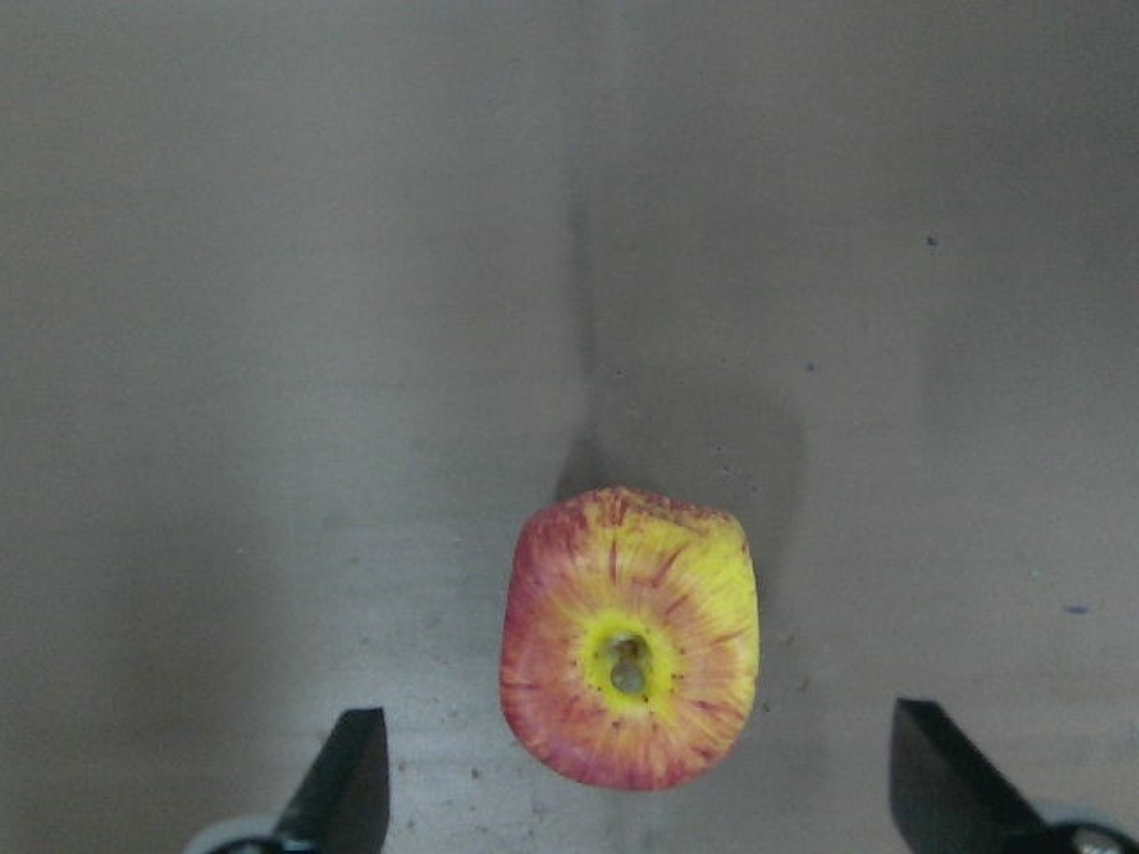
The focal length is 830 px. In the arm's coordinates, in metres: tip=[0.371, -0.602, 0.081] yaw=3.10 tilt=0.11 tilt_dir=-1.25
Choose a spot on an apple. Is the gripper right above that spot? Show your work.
Apple: pixel (630, 632)
Spot straight below the gripper: (632, 700)
Offset right in the image ≈ 0.000 m
Offset up in the image ≈ 0.015 m
Image right, in the arm's axes = (cos(yaw), sin(yaw)) = (cos(3.10), sin(3.10)) = (-0.999, 0.042)
Image up, in the arm's axes = (-sin(yaw), cos(yaw)) = (-0.042, -0.999)
Move = offset right × image right + offset up × image up = 0.000 × (-0.999, 0.042) + 0.015 × (-0.042, -0.999) = (-0.001, -0.015) m
Goal = tip + move = (0.371, -0.602) + (-0.001, -0.015) = (0.370, -0.617) m
Distance to move = √((-0.001)² + (-0.015)²) = 0.015 m
Lined up (within 0.02 m)? 0.015 < 0.02, so yes
